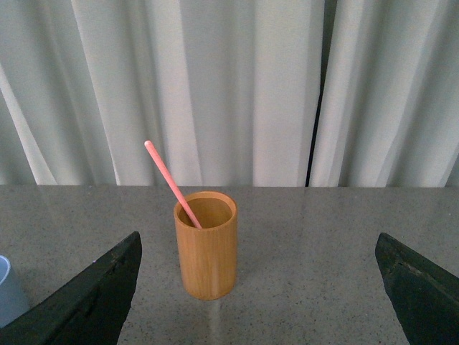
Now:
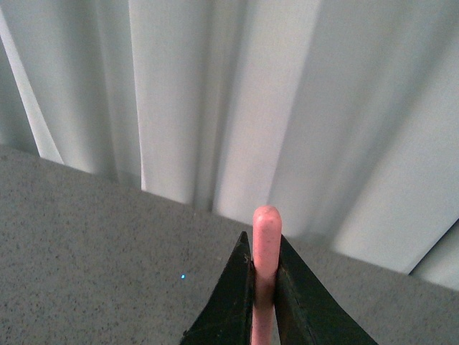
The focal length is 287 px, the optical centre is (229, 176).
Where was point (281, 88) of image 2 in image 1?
[184, 90]
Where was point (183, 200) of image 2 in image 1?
[148, 184]
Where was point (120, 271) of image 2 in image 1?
[116, 225]
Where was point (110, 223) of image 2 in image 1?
[101, 206]
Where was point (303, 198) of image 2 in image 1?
[222, 157]
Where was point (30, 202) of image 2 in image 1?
[41, 209]
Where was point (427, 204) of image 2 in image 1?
[284, 135]
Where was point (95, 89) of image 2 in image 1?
[71, 125]
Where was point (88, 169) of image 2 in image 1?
[76, 182]
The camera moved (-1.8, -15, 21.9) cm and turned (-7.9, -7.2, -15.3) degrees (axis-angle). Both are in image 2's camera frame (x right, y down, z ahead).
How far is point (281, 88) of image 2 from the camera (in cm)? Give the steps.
Match in image 1: (184, 90)
Lens distortion: small
Without the rotation = (184, 90) rotated by (7.9, 7.2, 15.3) degrees = (249, 41)
Parallax in y = 41 − 88 = -47 px
Pixels from centre = 41 − 176 = -135 px
Depth = (focal length × move down − pixels from centre × move ahead) ÷ parallax = (287 × (-15) − (-135) × 21.9) ÷ (-47) = (-4305 − (-2956.5)) ÷ (-47) = -1348.5 ÷ (-47) = 28.7 cm
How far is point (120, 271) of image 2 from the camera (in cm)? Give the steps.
Match in image 1: (116, 225)
Lens distortion: small
Without the rotation = (116, 225) rotated by (7.9, 7.2, 15.3) degrees = (153, 159)
Parallax in y = 159 − 271 = -112 px
Pixels from centre = 159 − 176 = -17 px
Depth = (focal length × move down − pixels from centre × move ahead) ÷ parallax = (287 × (-15) − (-17) × 21.9) ÷ (-112) = (-4305 − (-372.3)) ÷ (-112) = -3932.7 ÷ (-112) = 35.1 cm
